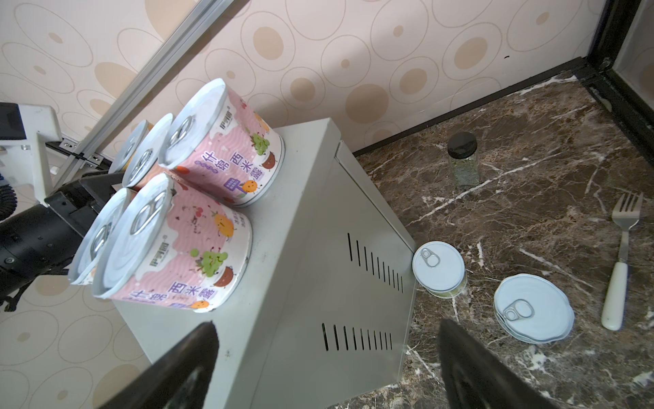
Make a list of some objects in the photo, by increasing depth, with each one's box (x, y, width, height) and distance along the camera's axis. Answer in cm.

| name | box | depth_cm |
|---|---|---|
| small tin can | [93, 173, 159, 139] | 12.7 |
| small tin can | [159, 78, 126, 129] | 15.1 |
| grey metal cabinet | [115, 119, 301, 290] | 19.0 |
| white round can | [494, 274, 80, 70] | 28.5 |
| small tin can | [412, 241, 55, 57] | 36.1 |
| glass jar black lid | [447, 132, 31, 27] | 37.4 |

